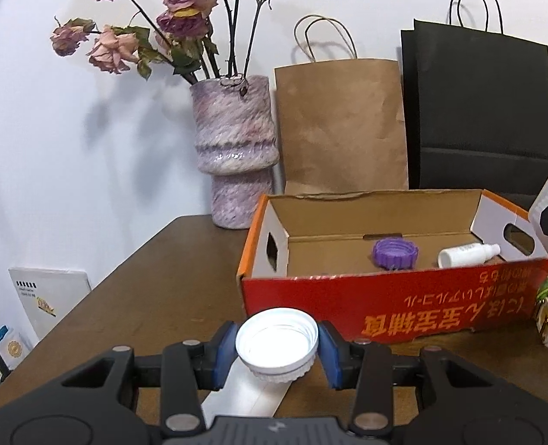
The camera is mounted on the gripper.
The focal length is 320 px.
Between the purple lid near (x=395, y=254) and the spot at pixel (x=377, y=145), the one lying at greater depth is the spot at pixel (x=377, y=145).
Relative to the camera, the table near (x=159, y=272) sits at a depth of 39.9 centimetres.
From the lens, the red cardboard box near (x=401, y=307) is about 22.0 centimetres away.
The depth of the small white bottle near (x=468, y=253) is 31.8 centimetres.
The range from the camera to the spot at pixel (x=536, y=217) is 15.9 centimetres.
The spot at pixel (x=407, y=275) appears at a camera distance of 20.8 centimetres.
As the crow flies, the red cardboard box near (x=401, y=307) to the purple lid near (x=395, y=254) is 13.5 centimetres.
